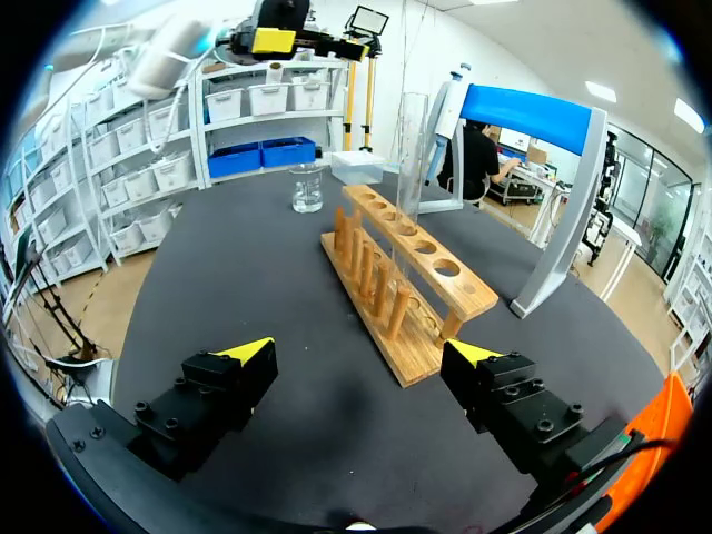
> What's the distance to the point at (535,189) from the camera position? Answer in m. Roughly is fine. Number only.
2.86
> What's the distance to the point at (553,316) from the camera position? Answer in m. Roughly is fine. Number only.
0.23
> What's the distance to the point at (441,450) from the camera position? Answer in m. Roughly is fine. Number only.
0.13
> What's the distance to the point at (279,185) from the camera position? Answer in m. Roughly is fine. Number only.
0.57
> What's the distance to the point at (468,302) from the camera position? Answer in m. Roughly is fine. Number only.
0.14
> What's the distance to the point at (243,258) from the camera position? Answer in m. Roughly is fine. Number only.
0.31
> Let me check the distance from the point at (243,258) to the point at (535,189). Answer in m. Roughly is fine. Number only.
4.07
> How far off is the point at (498,194) from whoever took this picture? Answer in m. Roughly is fine. Number only.
2.74
